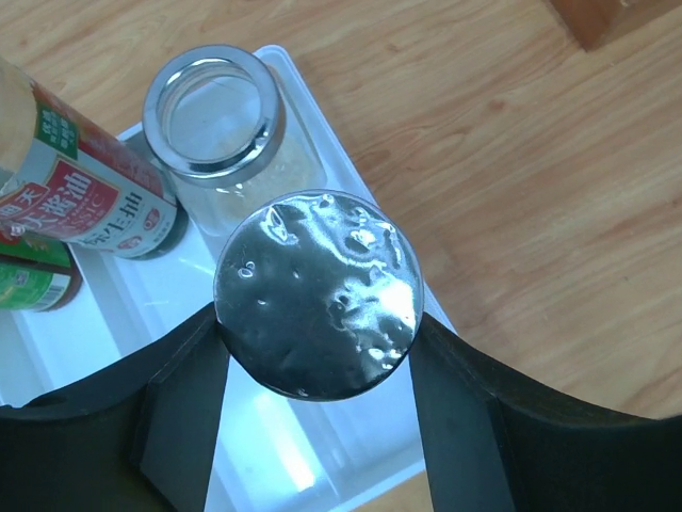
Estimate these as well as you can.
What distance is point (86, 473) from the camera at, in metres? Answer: 0.058
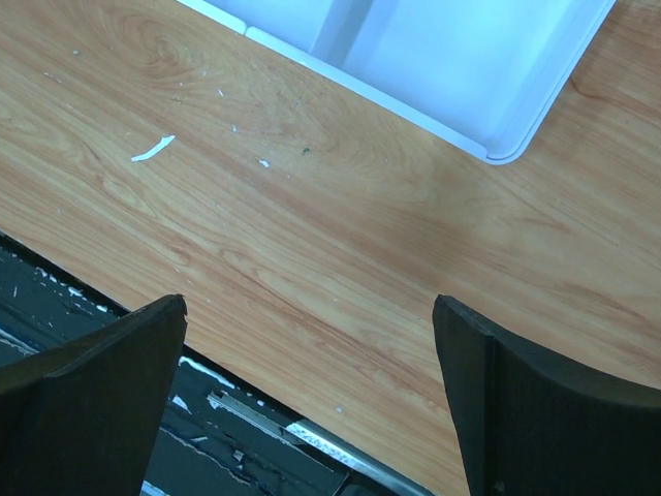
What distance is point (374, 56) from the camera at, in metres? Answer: 0.227
